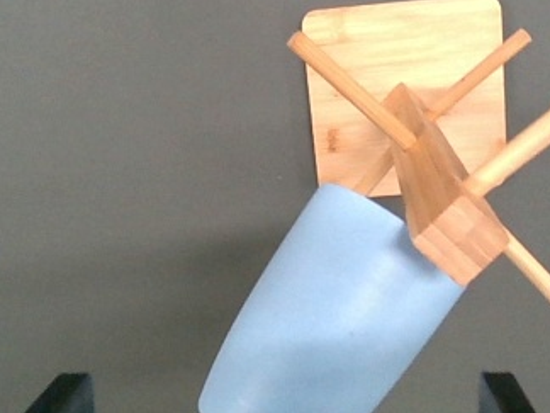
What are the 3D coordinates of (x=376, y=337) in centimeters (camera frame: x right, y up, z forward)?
(3.8, -4.9, 24.7)

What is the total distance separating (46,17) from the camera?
55.5 cm

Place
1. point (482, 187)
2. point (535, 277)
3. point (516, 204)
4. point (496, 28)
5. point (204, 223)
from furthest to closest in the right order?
point (204, 223)
point (516, 204)
point (496, 28)
point (535, 277)
point (482, 187)

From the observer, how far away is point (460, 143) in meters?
0.534

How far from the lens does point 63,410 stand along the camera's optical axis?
0.140 meters

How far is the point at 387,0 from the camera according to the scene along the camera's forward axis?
51.7 cm

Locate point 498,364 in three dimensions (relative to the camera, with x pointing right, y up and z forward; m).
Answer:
(0.205, -0.144, 0.599)

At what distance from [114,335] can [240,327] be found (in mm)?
397

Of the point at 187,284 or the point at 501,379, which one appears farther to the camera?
the point at 187,284

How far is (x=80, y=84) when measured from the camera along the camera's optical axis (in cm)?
56.9

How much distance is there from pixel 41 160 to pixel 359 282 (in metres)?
0.426

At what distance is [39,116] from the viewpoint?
1.908 ft

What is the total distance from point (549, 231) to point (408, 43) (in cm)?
20.7

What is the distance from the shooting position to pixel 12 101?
1.904ft

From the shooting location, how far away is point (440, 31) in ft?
1.669

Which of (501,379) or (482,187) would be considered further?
(482,187)

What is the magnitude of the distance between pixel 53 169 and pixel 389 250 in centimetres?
42.6

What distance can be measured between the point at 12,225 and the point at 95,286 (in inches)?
3.68

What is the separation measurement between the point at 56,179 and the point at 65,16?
0.143 m

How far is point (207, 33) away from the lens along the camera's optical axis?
54.2cm

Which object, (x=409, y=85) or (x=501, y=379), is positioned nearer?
(x=501, y=379)

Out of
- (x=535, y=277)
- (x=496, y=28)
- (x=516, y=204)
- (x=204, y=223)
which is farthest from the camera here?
(x=204, y=223)

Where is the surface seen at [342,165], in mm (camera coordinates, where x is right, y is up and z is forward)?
(57, 35, 553)
